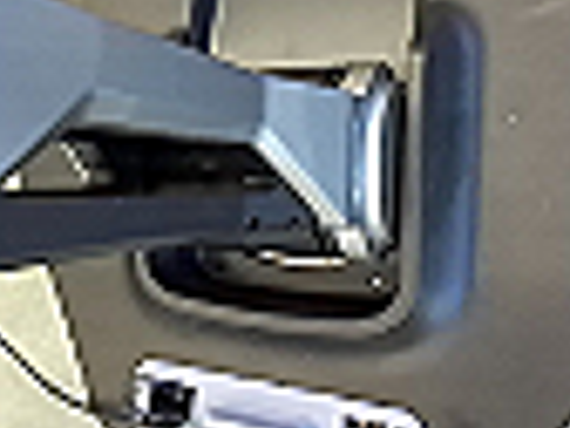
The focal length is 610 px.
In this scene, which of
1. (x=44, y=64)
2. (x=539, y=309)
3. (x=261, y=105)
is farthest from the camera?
(x=539, y=309)

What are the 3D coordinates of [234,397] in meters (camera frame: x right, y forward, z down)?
(-0.037, 0.447, 0.132)

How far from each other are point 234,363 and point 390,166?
193 millimetres

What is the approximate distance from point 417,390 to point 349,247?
0.362ft

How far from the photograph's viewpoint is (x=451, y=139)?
0.38 meters

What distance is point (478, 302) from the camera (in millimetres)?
380

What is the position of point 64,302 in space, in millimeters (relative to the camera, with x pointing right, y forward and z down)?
(-191, 525, 76)

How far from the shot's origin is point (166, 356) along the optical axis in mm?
480

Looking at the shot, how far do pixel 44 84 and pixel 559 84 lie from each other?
1.055 ft

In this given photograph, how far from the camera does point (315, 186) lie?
299mm

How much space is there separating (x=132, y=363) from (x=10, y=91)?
0.39m

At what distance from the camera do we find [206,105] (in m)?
0.23

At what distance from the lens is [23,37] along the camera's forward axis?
0.466 feet

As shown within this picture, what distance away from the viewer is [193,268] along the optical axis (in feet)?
1.65

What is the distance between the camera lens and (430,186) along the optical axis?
0.38 metres

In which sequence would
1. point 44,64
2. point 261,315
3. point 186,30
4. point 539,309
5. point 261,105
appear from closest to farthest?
point 44,64
point 261,105
point 539,309
point 261,315
point 186,30

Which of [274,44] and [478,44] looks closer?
[478,44]

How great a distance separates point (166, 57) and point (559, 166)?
264 millimetres

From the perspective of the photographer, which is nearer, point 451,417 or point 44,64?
point 44,64

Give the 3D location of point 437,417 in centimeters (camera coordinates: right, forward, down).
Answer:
(9.2, 38.7, 12.4)

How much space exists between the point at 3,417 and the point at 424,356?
33.52 inches

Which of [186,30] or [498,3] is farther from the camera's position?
[186,30]

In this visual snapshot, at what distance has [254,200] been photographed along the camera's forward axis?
0.28m
